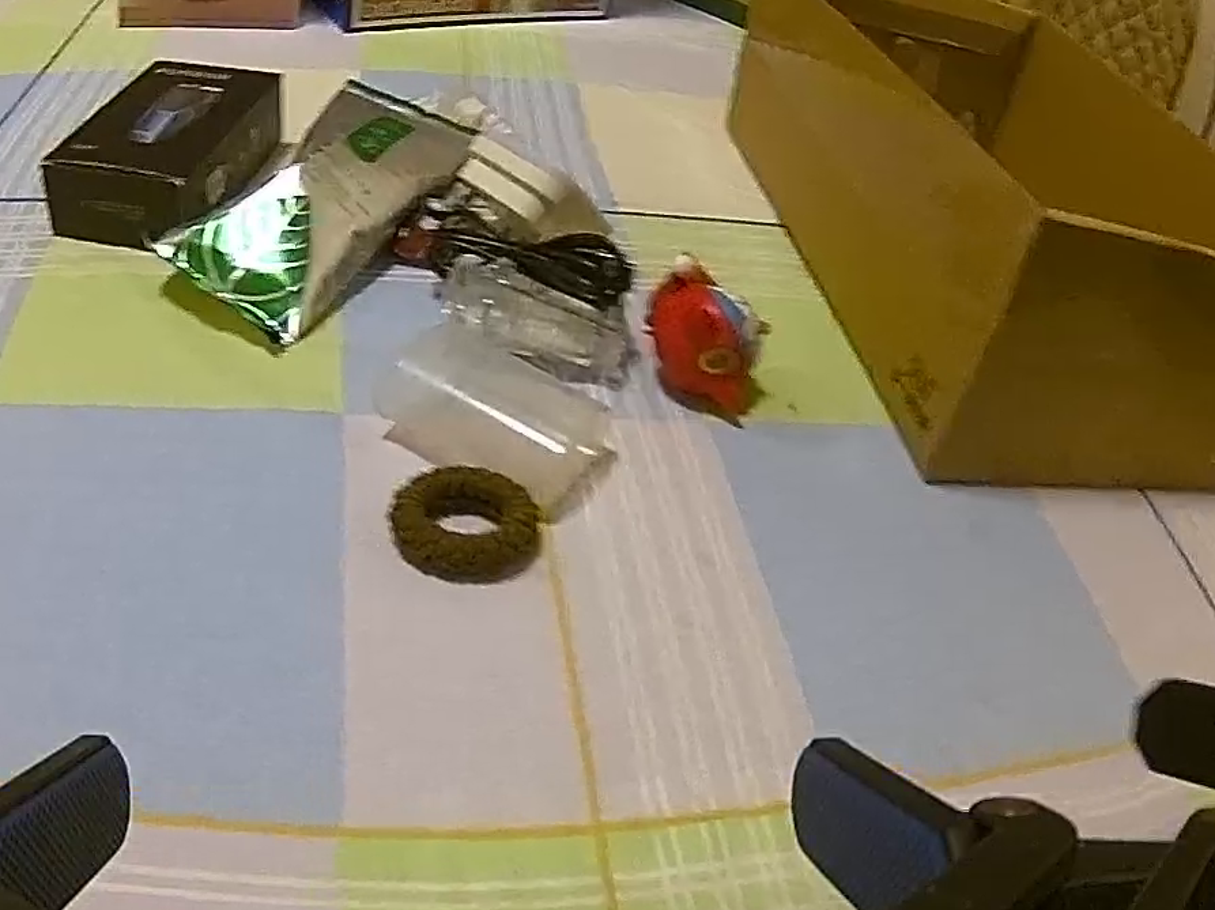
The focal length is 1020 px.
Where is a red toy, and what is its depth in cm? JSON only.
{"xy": [705, 335], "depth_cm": 39.0}
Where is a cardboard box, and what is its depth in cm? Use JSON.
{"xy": [1060, 286], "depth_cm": 32.1}
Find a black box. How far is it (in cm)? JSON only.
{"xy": [191, 132], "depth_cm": 46.0}
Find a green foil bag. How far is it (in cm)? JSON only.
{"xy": [289, 242], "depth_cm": 42.4}
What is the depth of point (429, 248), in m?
0.453
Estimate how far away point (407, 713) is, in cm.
29.5
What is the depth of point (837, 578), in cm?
35.0
